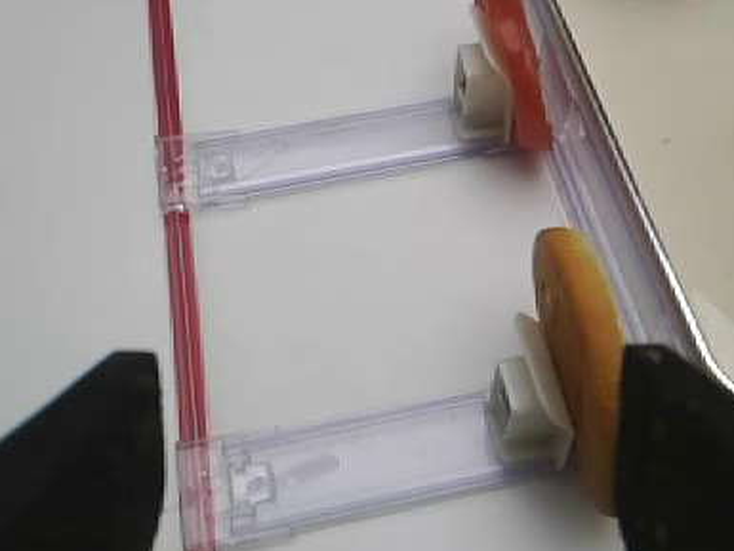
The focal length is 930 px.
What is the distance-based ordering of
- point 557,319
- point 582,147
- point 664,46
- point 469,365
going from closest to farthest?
point 557,319
point 469,365
point 582,147
point 664,46

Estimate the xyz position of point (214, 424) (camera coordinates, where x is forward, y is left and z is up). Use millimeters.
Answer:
(351, 56, -54)

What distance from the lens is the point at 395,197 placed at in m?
0.396

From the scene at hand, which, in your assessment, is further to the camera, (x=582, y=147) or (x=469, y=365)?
(x=582, y=147)

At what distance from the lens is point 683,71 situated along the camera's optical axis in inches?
16.56

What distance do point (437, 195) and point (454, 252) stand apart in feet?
0.095

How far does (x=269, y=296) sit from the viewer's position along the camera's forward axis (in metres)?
0.376

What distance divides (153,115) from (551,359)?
22.3 centimetres

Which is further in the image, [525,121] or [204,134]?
[204,134]

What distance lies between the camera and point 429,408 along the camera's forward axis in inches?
13.75

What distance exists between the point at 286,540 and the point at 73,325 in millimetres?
122

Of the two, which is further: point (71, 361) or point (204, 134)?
point (204, 134)

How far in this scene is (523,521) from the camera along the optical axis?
0.328 metres

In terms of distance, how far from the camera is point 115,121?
424 millimetres

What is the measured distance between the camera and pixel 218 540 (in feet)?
1.083

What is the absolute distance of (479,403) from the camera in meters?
0.349

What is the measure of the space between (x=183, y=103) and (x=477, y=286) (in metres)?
0.163

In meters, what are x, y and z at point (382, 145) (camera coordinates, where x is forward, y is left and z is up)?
(0.410, -0.007, 0.057)

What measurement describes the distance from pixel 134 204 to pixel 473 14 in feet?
0.542

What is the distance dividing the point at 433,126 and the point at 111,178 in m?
0.144

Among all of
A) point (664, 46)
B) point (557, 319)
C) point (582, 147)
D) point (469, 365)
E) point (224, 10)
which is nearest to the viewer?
point (557, 319)

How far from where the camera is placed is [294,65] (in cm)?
43.6

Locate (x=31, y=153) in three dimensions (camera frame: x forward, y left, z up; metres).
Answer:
(0.417, 0.149, 0.055)
